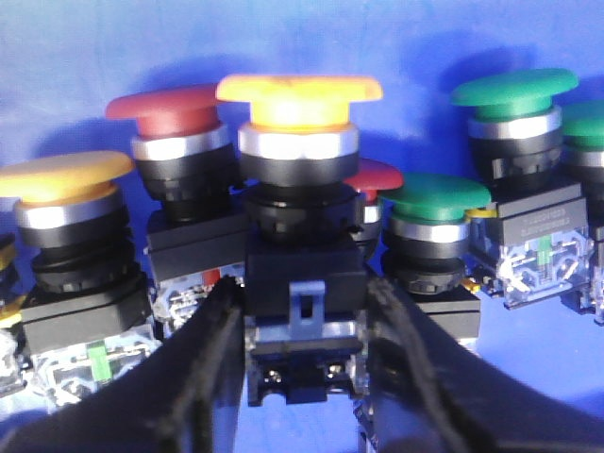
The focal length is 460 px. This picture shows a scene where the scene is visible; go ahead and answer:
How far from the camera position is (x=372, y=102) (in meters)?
0.175

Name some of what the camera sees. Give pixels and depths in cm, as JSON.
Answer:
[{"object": "yellow mushroom push-button", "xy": [299, 103], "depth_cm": 10.4}]

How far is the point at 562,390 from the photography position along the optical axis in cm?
21.1

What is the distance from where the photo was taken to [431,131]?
0.182 metres

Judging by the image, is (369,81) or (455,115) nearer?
(369,81)

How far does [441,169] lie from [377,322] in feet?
0.319

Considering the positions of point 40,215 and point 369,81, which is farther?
point 40,215

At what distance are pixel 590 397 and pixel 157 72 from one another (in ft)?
0.757

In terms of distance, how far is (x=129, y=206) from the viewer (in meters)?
0.165

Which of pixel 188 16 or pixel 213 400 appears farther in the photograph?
pixel 188 16

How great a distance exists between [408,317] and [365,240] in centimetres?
6.1

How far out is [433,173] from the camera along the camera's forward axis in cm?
18.5

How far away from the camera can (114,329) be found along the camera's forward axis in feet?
0.458

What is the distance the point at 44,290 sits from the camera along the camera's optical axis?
0.454ft

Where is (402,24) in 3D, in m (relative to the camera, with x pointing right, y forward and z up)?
(0.037, 0.172, 0.067)

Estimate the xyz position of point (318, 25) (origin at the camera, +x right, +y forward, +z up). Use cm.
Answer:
(0.6, 16.5, 6.5)

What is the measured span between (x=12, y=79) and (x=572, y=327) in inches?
9.52

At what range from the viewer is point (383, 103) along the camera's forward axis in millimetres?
176
